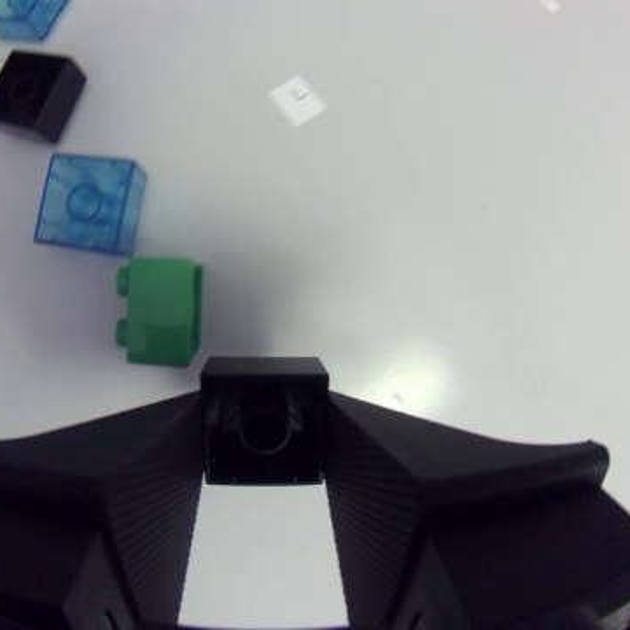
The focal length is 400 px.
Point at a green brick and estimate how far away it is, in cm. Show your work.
Position in the image: (158, 280)
Opposite edges: (157, 362), (160, 258)
Span in the image = √((160 - 157)² + (362 - 258)²) = 104 px
True span ≈ 3.0 cm
Depth = focal length · true span / span in the image = 400 · 3.0 / 104 = 11.5 cm
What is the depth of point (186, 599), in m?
0.147
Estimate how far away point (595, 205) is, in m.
0.154
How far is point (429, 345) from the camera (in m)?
0.149
